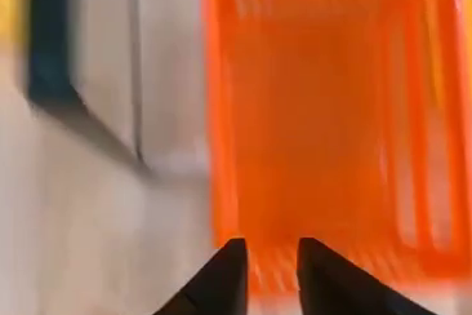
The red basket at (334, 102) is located 5.7 in from the end effector's fingertips.
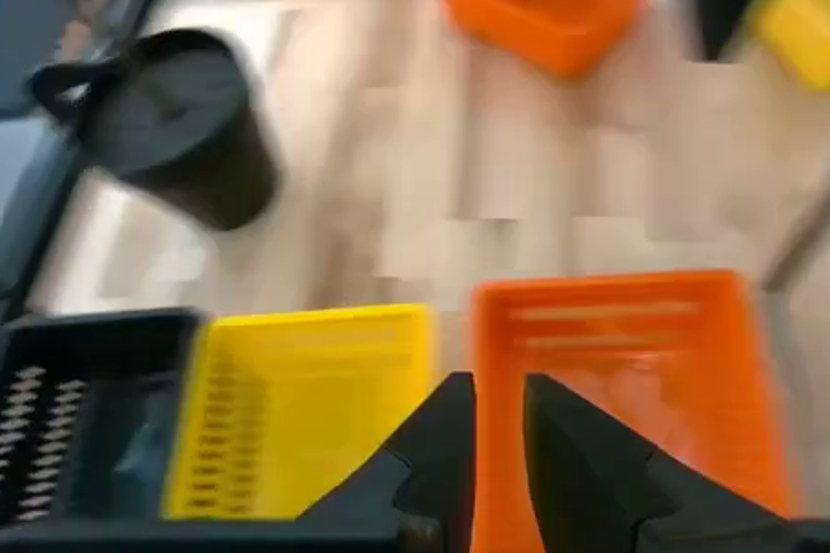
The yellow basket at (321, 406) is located 8.6 in from the end effector's fingertips.
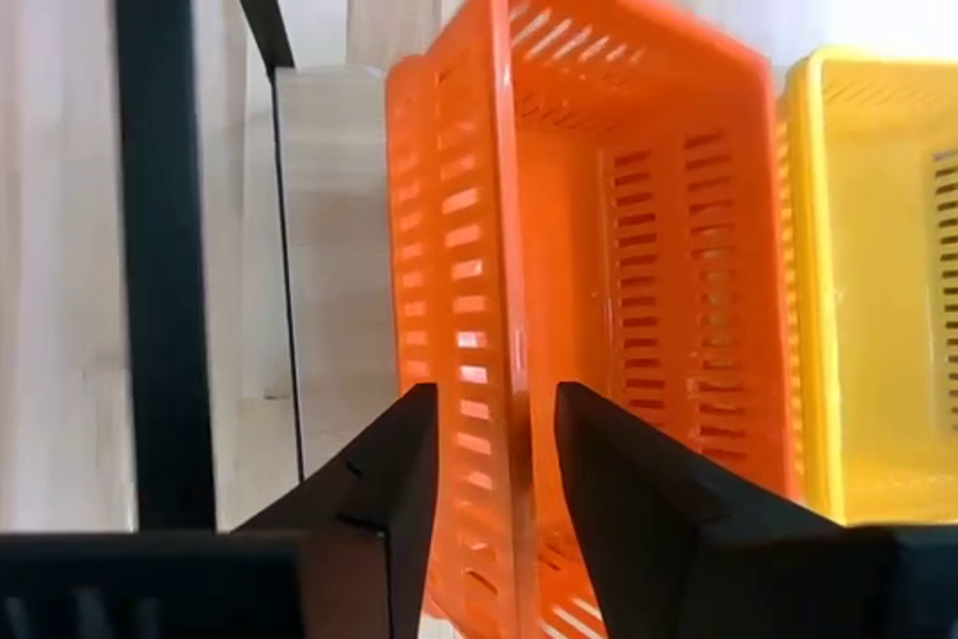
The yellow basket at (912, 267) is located 9.5 in from the end effector's fingertips.
